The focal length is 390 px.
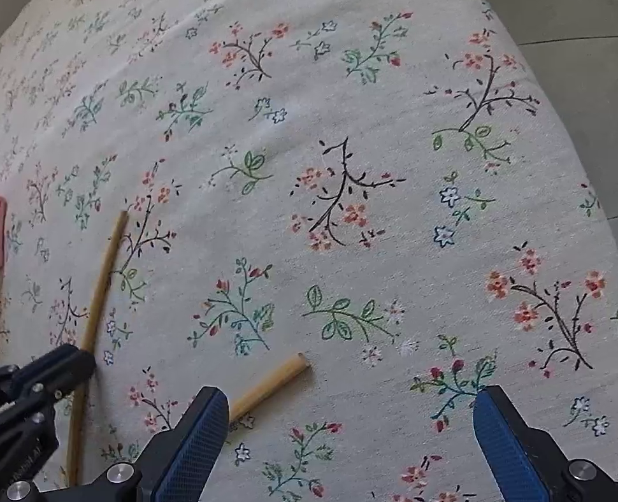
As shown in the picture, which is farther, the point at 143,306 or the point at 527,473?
the point at 143,306

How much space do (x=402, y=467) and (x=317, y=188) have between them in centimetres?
13.5

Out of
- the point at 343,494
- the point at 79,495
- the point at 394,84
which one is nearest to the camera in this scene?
the point at 79,495

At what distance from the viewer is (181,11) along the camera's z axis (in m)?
0.26

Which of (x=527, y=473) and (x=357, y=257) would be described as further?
(x=357, y=257)

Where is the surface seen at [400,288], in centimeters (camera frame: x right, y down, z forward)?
(4.0, 1.6, 16.6)

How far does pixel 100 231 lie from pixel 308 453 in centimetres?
18.7

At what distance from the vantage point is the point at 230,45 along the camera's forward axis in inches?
8.84

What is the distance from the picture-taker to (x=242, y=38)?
0.22 metres

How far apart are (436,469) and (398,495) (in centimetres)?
2.2

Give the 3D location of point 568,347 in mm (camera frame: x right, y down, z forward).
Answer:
(110, 39, 136)

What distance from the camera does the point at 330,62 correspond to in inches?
7.79

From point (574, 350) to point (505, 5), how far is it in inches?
24.74

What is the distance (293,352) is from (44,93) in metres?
0.37

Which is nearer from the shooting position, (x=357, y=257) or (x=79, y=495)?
(x=79, y=495)

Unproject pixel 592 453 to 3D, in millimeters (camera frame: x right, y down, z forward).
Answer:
(125, 88, 122)

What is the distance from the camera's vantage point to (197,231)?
0.20 meters

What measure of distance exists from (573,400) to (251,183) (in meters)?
0.19

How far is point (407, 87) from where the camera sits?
0.18m

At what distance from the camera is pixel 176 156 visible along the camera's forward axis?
8.67 inches

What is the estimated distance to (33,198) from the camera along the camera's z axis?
0.889ft

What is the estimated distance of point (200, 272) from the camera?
201 millimetres

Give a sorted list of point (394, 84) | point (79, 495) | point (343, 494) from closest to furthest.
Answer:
1. point (79, 495)
2. point (343, 494)
3. point (394, 84)
